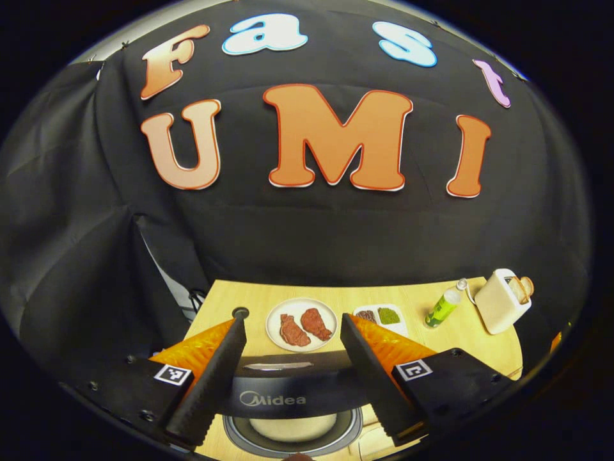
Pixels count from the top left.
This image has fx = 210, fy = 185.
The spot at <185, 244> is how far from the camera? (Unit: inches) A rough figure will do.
33 inches.
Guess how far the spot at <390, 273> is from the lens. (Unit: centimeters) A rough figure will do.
66 centimeters.
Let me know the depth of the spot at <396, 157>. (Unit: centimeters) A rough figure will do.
45 centimeters.
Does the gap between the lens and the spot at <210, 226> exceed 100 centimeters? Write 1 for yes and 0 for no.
0
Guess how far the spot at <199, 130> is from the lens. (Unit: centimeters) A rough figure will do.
46 centimeters.
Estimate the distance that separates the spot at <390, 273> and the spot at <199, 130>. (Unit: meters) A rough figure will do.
0.80 meters.
